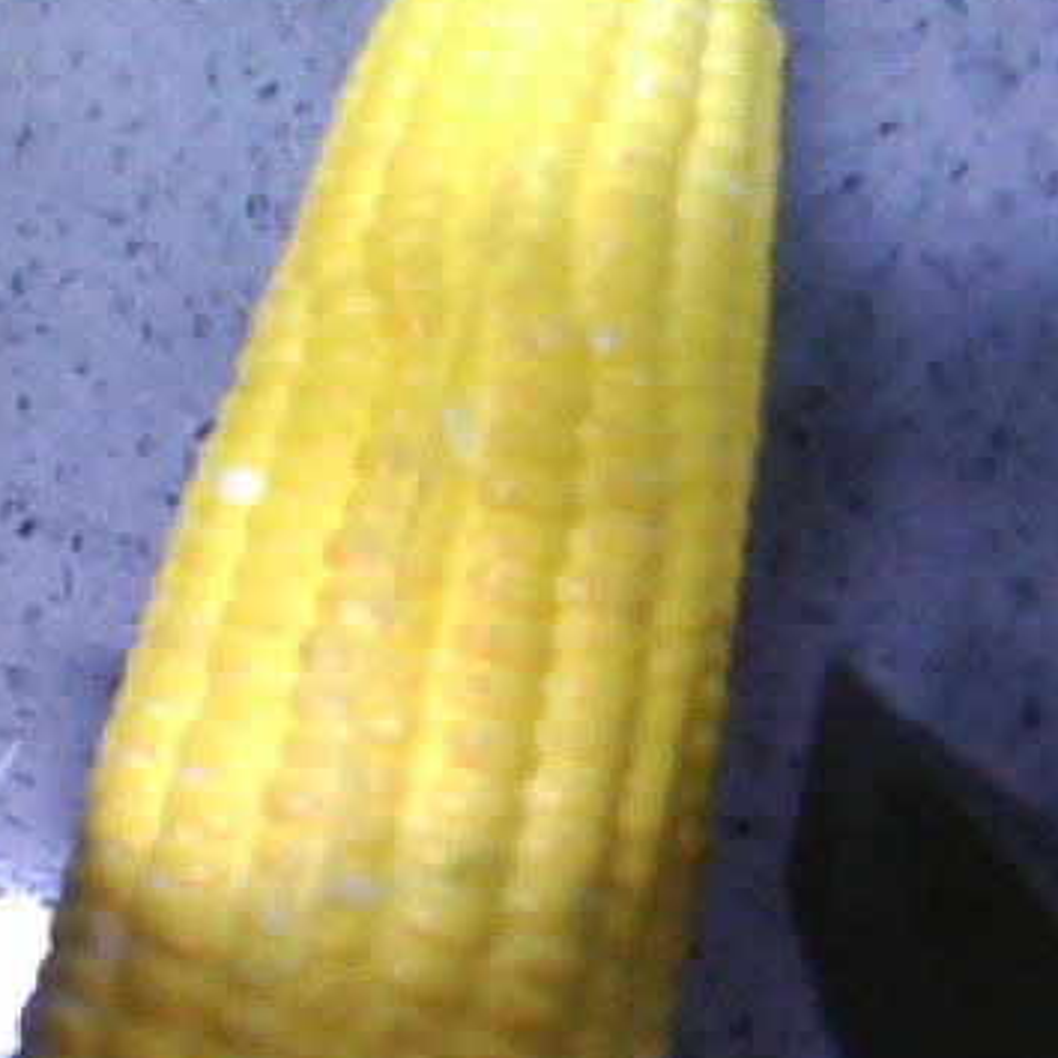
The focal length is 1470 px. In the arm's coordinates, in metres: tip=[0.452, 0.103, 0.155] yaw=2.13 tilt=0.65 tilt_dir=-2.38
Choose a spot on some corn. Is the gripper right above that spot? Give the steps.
Corn: pixel (378, 907)
Where the gripper would land: (375, 826)
Error right in the image ≈ 0.003 m
Error up in the image ≈ -0.005 m
Image right, in the arm's axes = (cos(yaw), sin(yaw)) = (cos(2.13), sin(2.13)) = (-0.531, 0.848)
Image up, in the arm's axes = (-sin(yaw), cos(yaw)) = (-0.848, -0.531)
Move = error right × image right + error up × image up = 0.003 × (-0.531, 0.848) + (-0.005) × (-0.848, -0.531) = (0.003, 0.005) m
Goal = tip + move = (0.452, 0.103) + (0.003, 0.005) = (0.455, 0.108) m
Length of the move = √(0.003² + 0.005²) = 0.006 m
Lined up (within 0.02 m)? 0.006 < 0.02, so yes
